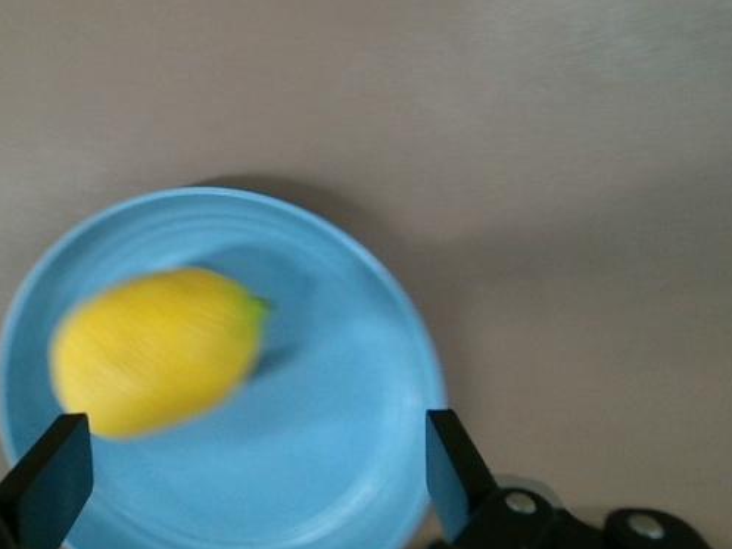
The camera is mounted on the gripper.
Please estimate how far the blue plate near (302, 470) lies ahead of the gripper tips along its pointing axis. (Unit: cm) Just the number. 9.0
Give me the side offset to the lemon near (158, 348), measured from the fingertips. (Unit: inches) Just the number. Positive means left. 1.6
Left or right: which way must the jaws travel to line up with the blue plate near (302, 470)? right
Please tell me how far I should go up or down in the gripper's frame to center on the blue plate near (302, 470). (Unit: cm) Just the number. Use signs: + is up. -7.1
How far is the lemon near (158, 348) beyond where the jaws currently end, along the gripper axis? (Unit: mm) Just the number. 46
